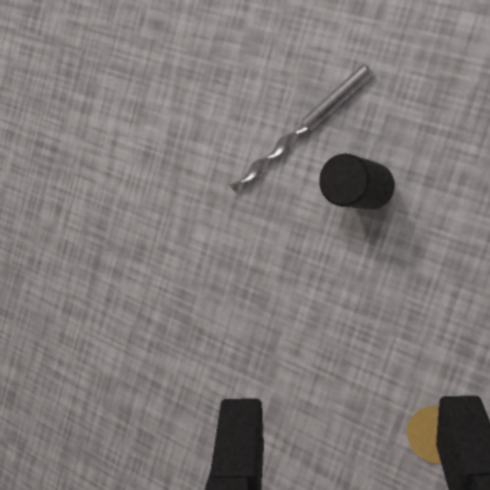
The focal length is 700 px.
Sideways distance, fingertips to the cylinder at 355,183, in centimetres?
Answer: Around 1.1 cm right.
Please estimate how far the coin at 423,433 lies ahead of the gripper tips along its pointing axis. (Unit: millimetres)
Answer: 113 mm more.
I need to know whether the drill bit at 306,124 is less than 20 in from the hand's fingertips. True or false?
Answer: true
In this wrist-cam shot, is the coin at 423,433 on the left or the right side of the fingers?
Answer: Right, as far as I can tell.
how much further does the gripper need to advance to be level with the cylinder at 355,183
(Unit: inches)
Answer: The cylinder at 355,183: 5.0 in.
